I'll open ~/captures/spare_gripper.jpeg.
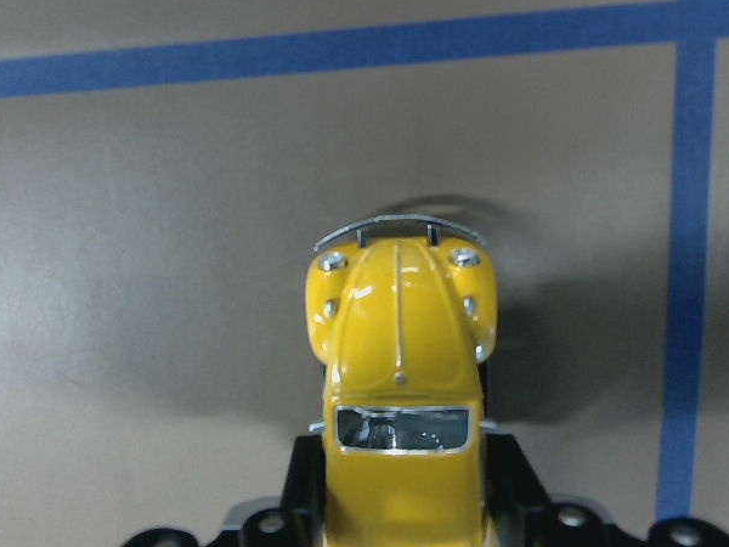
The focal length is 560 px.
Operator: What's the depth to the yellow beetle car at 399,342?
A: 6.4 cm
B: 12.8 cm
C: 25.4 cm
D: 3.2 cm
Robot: B
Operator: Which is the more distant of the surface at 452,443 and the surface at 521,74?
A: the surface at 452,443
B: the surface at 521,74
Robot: B
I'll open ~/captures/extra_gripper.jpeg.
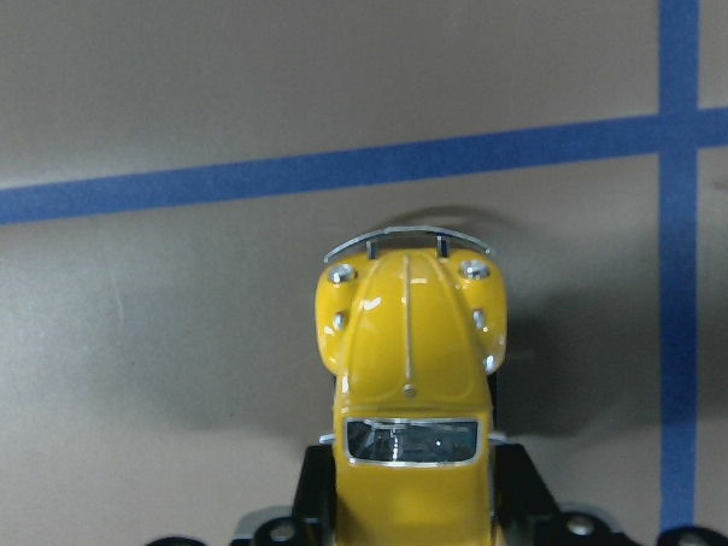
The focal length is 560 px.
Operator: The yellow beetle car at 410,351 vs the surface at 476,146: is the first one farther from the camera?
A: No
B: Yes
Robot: A
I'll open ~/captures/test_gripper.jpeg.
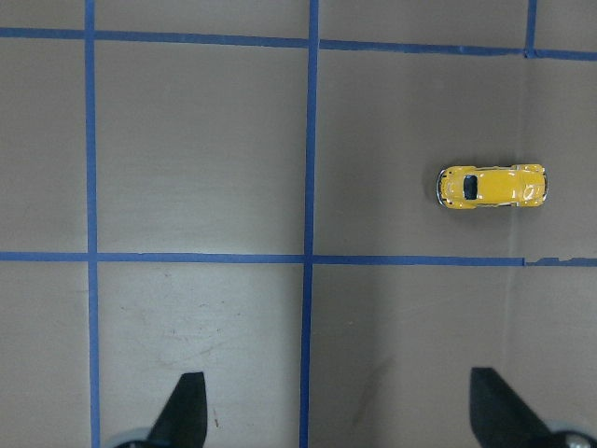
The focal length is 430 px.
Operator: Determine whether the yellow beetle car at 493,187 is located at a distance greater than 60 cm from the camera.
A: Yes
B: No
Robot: B
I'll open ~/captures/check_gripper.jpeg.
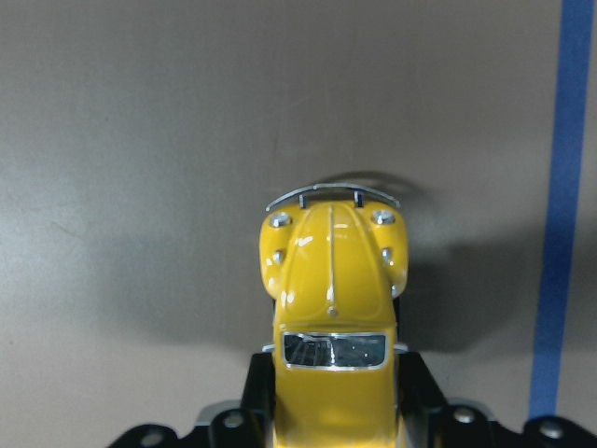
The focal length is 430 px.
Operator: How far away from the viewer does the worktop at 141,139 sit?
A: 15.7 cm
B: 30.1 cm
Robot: A
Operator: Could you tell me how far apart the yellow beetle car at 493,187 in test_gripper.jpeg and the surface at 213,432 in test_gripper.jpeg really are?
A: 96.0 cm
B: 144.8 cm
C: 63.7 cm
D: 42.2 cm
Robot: D
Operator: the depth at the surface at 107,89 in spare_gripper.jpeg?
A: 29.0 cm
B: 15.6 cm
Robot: B
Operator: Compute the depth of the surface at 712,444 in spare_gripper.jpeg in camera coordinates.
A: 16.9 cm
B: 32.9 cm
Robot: A
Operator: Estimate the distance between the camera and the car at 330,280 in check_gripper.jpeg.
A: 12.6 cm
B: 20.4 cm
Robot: A
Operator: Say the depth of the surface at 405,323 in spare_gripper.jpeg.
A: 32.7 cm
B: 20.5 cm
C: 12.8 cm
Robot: C
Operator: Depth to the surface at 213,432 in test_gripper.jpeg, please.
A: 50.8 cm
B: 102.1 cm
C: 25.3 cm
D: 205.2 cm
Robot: A
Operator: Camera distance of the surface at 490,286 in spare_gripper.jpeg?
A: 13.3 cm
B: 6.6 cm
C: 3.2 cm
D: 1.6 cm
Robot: A
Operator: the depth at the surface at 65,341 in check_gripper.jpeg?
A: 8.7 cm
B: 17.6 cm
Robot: B
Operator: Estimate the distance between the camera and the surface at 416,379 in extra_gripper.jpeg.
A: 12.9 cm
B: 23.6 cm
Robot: A
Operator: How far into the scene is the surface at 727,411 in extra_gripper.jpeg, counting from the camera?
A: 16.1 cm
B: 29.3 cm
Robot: A
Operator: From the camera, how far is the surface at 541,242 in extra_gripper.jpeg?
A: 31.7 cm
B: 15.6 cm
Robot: B
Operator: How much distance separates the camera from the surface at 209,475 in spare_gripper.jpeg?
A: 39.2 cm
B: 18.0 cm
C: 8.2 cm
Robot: B
